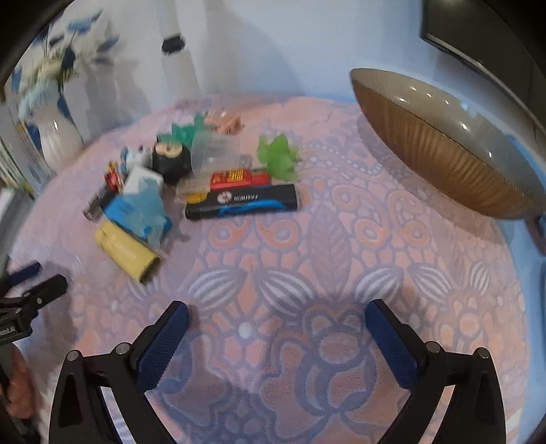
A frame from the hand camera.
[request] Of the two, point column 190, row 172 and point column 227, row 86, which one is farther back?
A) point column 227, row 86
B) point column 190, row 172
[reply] A)
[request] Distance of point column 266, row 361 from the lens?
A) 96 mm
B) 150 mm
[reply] A)
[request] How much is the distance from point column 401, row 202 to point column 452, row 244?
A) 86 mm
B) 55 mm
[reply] B)
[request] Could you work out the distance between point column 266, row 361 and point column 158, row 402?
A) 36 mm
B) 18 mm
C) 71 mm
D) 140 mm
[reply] C)
